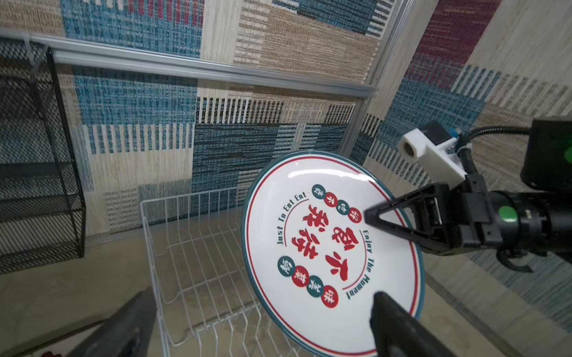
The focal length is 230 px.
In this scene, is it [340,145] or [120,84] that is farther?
[340,145]

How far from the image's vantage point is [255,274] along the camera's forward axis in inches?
8.07

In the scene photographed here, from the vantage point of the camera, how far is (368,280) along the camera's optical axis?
0.820 ft

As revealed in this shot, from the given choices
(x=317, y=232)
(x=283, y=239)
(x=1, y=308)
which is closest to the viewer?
(x=283, y=239)

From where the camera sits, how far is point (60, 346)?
0.990 feet

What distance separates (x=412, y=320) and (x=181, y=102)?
524 mm

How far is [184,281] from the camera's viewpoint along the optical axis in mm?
476

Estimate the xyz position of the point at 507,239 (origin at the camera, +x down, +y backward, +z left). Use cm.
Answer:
(5.5, -24.9, -21.1)

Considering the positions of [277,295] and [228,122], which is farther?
[228,122]

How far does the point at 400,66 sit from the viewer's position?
28.41 inches

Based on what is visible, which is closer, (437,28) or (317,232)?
(317,232)

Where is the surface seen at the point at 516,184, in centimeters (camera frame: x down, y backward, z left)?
(1.1, -56.9, -50.4)

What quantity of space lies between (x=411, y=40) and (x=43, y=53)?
2.714ft

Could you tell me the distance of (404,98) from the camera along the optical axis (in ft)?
2.380

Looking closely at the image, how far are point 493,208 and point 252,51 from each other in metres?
0.484

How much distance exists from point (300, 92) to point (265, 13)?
22.0 centimetres

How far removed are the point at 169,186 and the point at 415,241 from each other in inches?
21.05

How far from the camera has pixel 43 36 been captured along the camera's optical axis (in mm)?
283

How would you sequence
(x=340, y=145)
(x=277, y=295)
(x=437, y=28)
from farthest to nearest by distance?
(x=340, y=145) → (x=437, y=28) → (x=277, y=295)

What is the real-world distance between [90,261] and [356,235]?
1.733 ft

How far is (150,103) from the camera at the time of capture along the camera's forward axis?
448 millimetres

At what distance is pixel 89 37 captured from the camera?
339 millimetres

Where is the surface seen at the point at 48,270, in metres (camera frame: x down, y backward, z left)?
(0.170, -0.406, 0.464)
